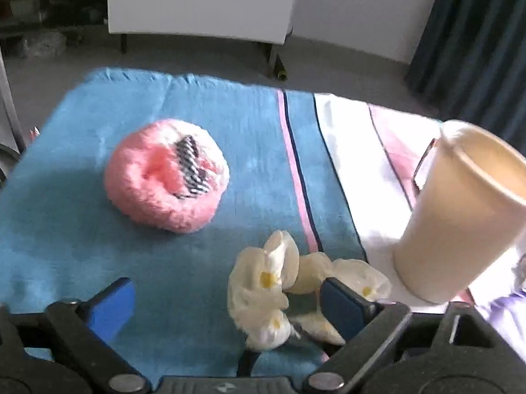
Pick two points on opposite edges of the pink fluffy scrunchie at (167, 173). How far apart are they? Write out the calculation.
True size ~ 7.3 cm
Edge pixels: (114, 151), (220, 198)
Size in the image = sqrt((220 - 114)**2 + (198 - 151)**2) = 116 px
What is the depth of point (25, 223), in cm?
21.2
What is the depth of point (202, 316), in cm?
18.6
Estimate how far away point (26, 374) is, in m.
0.055
